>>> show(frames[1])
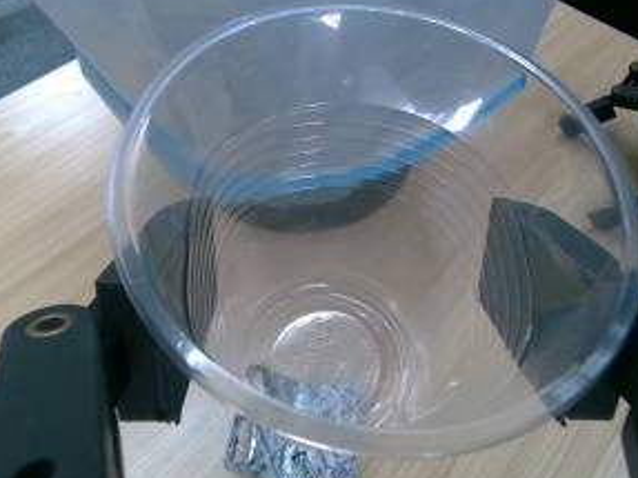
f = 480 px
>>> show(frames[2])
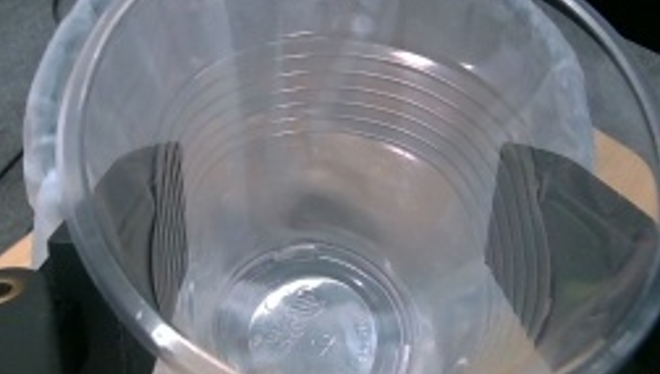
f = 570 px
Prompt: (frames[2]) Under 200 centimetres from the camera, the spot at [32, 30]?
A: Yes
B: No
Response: A

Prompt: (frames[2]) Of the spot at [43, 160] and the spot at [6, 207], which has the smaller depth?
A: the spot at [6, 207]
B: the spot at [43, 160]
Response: B

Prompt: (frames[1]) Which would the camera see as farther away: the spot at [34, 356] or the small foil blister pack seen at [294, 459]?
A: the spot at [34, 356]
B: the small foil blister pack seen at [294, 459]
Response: B

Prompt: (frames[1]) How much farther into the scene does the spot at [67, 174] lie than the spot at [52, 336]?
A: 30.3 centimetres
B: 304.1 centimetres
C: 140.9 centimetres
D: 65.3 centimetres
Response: A

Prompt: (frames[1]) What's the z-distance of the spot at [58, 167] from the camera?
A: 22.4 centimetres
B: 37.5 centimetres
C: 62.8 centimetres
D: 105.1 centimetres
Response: B

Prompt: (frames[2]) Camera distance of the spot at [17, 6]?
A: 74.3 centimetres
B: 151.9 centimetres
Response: B

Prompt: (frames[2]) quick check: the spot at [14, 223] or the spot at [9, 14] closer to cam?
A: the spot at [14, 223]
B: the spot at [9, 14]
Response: A

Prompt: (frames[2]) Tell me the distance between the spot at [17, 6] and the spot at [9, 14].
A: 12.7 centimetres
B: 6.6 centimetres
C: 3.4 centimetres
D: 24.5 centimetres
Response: C

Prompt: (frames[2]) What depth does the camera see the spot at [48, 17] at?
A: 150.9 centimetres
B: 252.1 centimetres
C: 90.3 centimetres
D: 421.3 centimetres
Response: A

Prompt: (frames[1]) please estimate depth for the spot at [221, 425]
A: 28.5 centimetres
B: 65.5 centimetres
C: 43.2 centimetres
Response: A

